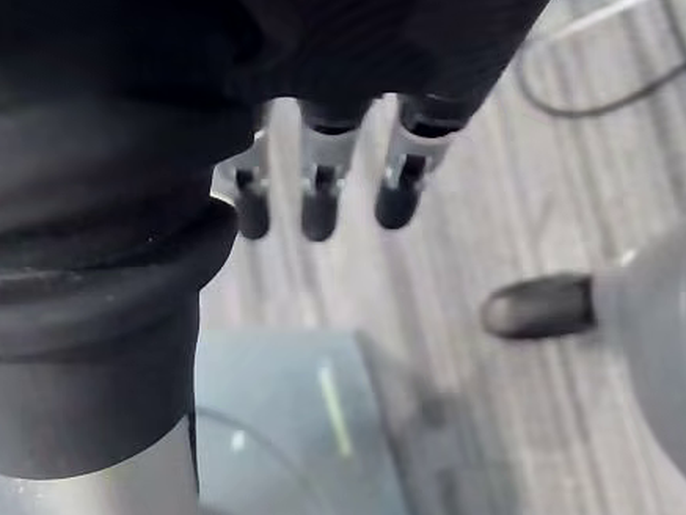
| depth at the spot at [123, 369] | 5.9 centimeters. |
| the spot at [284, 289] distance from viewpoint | 76.8 centimeters. |
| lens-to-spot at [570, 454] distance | 56.5 centimeters. |
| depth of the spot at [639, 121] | 56.8 centimeters. |
